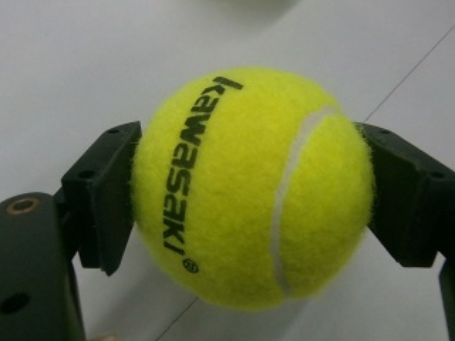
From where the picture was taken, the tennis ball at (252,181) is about 7 cm away.
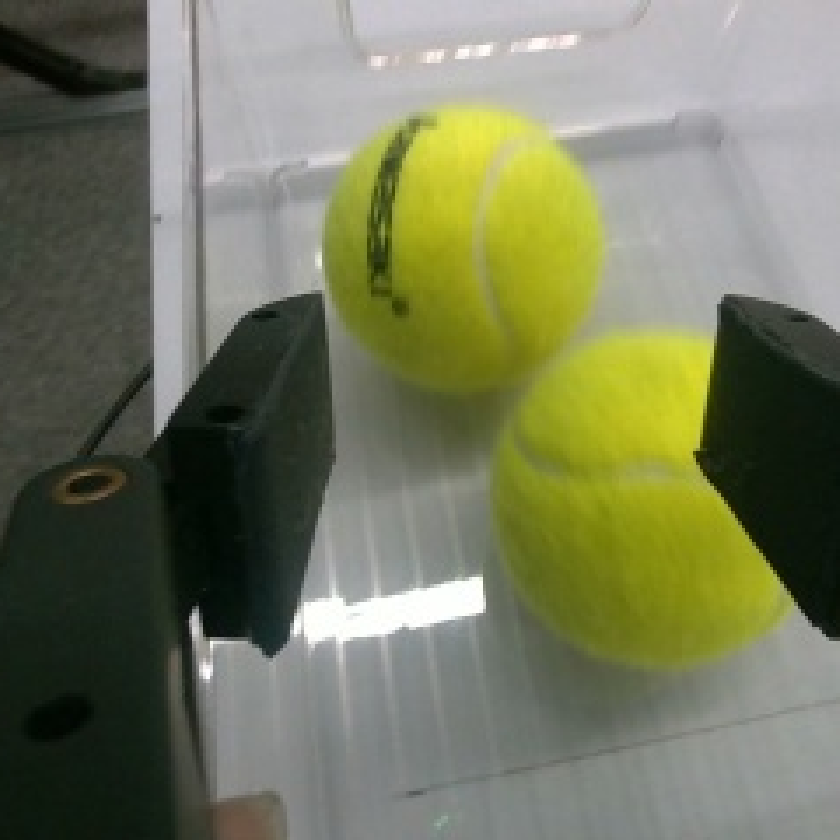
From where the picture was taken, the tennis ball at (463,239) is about 16 cm away.
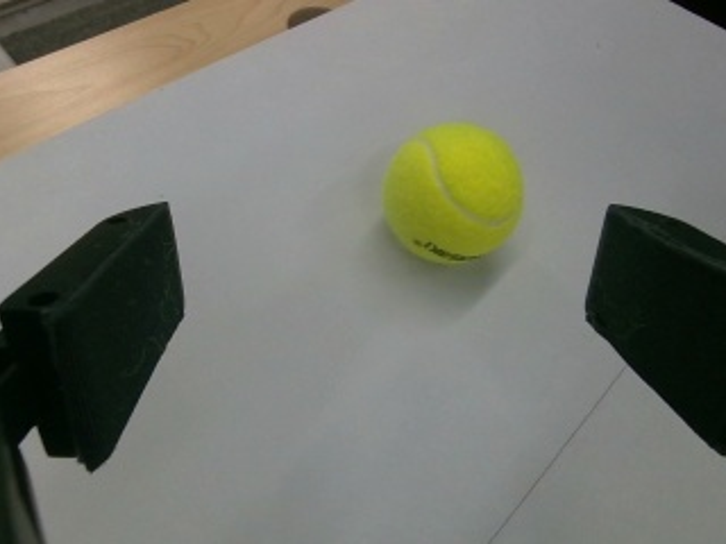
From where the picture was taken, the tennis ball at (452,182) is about 21 cm away.
